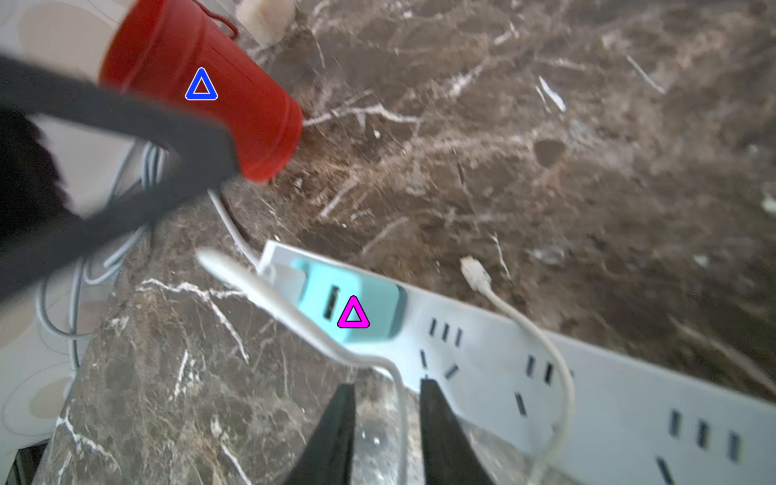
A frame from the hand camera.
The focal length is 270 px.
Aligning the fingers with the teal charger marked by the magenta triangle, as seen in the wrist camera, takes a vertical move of 2.2 cm up.
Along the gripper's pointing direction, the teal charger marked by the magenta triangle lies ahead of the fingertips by 1.6 cm.
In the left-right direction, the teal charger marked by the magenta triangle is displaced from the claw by 1.3 cm left.
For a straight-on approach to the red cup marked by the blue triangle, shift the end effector 13.0 cm left and 9.5 cm up.
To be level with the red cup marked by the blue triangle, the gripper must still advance 15.0 cm.
